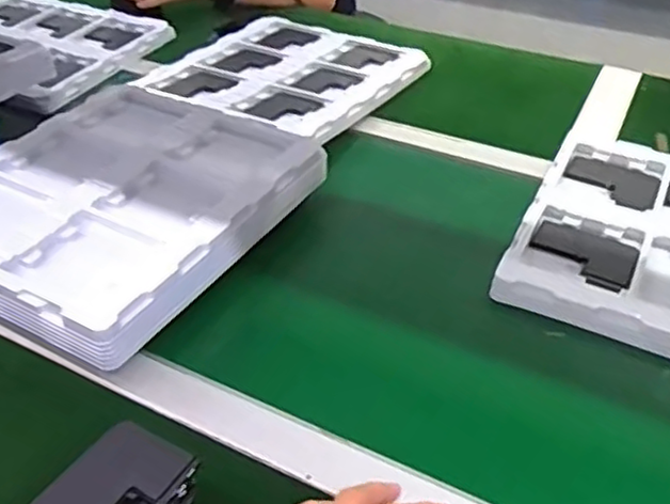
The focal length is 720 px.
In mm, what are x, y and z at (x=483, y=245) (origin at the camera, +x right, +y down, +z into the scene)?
(141, -7, 691)

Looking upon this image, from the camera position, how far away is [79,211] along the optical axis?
613 millimetres

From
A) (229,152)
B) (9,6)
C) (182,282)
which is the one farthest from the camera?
(9,6)

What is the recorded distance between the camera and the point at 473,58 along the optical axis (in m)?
1.01

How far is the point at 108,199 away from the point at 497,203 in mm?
375

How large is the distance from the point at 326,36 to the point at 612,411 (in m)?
0.65

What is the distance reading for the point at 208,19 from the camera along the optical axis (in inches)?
42.61

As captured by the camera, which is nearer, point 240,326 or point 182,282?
point 182,282

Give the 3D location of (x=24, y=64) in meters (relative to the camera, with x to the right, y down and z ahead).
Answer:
(-0.343, -0.206, 0.785)

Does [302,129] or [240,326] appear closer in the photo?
[240,326]

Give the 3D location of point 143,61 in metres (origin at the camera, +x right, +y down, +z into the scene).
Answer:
(-0.265, -0.264, 0.992)

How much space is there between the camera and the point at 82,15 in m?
1.05

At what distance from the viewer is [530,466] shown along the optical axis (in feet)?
2.07

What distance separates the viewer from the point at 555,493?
62.4 cm

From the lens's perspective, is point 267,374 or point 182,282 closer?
point 182,282

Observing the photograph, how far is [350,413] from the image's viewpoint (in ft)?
2.18

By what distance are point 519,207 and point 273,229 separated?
0.24 meters

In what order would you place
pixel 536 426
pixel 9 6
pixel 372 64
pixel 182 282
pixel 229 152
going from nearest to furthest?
pixel 182 282, pixel 536 426, pixel 229 152, pixel 372 64, pixel 9 6

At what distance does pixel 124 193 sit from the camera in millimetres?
648

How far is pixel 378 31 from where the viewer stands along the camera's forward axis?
1047mm

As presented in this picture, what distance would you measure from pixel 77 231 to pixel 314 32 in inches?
21.74

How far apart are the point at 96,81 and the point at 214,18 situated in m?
0.25

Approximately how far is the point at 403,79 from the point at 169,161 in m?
0.35
